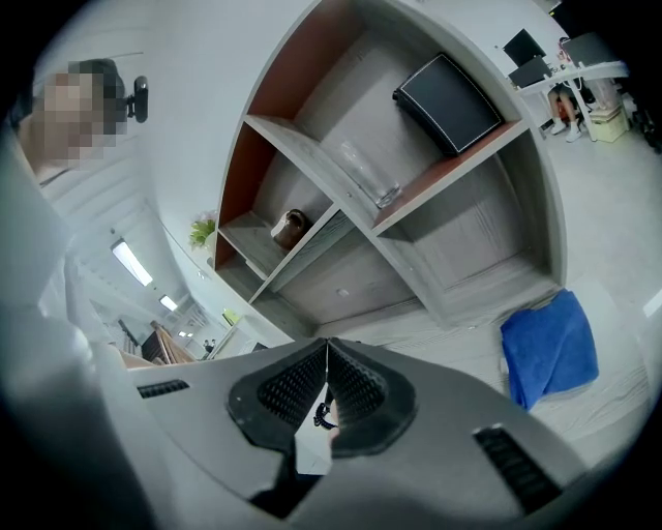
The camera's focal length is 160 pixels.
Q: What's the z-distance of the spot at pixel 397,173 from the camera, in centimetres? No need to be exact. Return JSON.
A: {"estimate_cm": 27}
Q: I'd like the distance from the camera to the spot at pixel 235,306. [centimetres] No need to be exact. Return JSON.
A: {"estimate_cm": 155}
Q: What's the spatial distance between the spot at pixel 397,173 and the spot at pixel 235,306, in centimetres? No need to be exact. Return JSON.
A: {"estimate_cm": 188}
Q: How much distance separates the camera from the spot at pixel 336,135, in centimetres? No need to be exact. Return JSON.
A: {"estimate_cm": 26}
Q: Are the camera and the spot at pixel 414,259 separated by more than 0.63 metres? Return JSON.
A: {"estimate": false}
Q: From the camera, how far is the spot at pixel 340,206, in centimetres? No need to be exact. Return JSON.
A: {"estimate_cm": 21}
